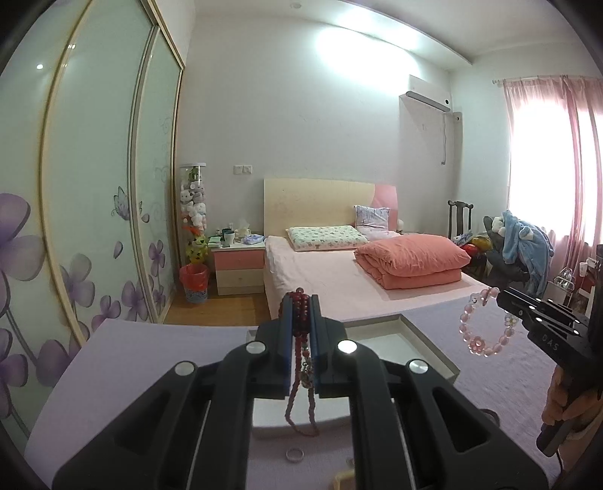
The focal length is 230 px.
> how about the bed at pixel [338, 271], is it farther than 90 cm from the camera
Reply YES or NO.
YES.
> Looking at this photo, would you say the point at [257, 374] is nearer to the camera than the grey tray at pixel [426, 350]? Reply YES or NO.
YES.
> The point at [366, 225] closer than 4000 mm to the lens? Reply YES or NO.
YES.
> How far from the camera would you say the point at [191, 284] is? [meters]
The camera is 1.764 m from the point at [191, 284].
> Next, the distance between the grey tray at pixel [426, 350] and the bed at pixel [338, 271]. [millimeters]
The distance is about 1175 mm.
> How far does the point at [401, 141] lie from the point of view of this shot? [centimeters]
The depth is 236.4 cm.
